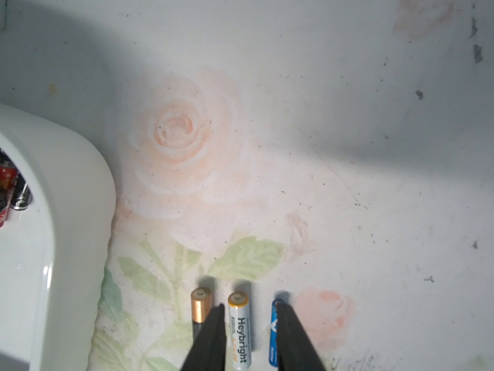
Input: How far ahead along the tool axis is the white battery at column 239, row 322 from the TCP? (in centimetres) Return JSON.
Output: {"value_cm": 4.6}
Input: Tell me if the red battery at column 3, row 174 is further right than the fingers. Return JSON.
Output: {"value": false}
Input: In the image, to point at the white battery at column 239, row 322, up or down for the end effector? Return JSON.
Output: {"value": "down"}
